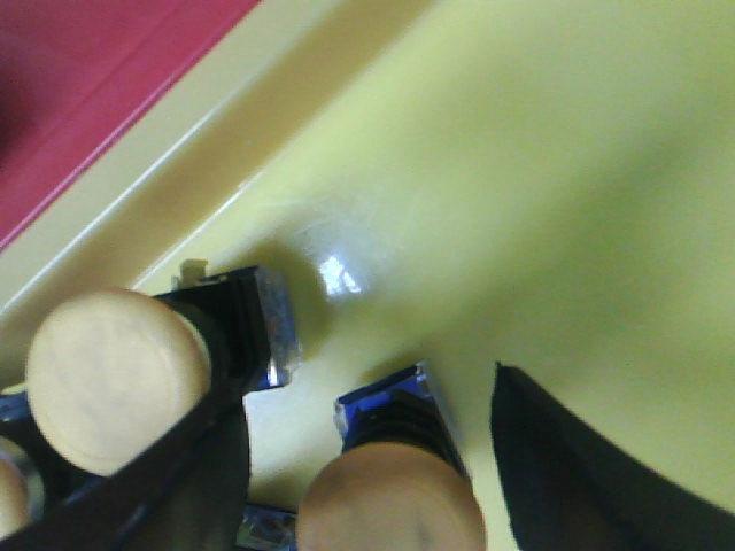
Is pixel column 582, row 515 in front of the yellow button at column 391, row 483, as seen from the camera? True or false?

True

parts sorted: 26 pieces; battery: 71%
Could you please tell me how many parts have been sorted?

So far, 26 pieces have been sorted.

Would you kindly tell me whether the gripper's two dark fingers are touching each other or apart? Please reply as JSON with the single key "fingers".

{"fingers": "apart"}

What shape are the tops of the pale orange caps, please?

Round

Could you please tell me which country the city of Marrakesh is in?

Morocco

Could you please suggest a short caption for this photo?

Round-capped parts on a yellow surface

